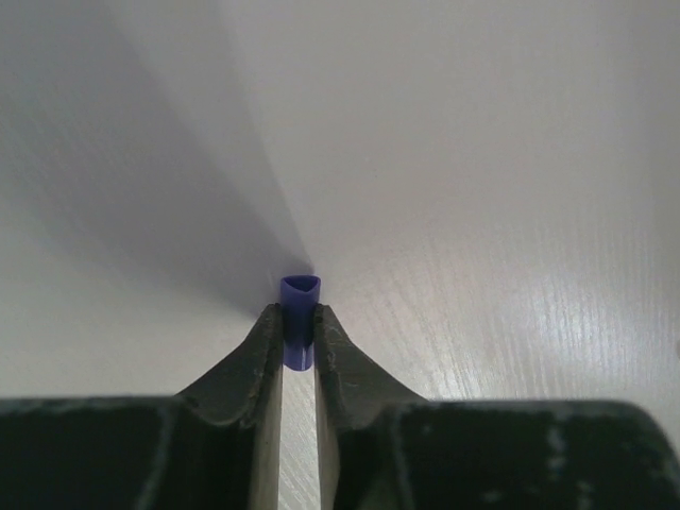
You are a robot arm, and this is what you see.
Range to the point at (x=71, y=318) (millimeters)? 127 mm
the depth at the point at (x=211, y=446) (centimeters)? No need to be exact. 4 cm
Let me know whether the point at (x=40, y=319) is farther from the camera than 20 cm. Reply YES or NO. NO
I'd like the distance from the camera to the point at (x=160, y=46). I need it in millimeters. 107 mm
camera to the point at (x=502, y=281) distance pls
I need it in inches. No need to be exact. 7 in
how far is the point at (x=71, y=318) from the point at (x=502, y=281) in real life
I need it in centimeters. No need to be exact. 14 cm
